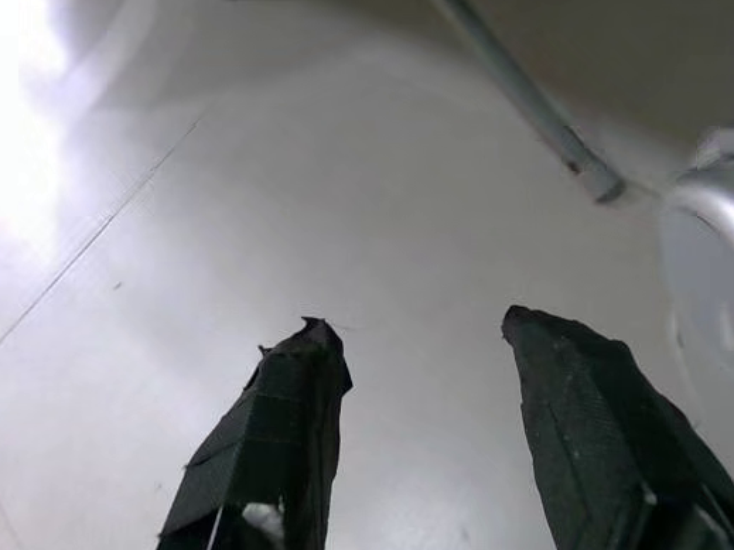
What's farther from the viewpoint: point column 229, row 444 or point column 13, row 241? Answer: point column 13, row 241
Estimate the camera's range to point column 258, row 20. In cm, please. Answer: 80.1
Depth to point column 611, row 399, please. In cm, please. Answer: 6.6
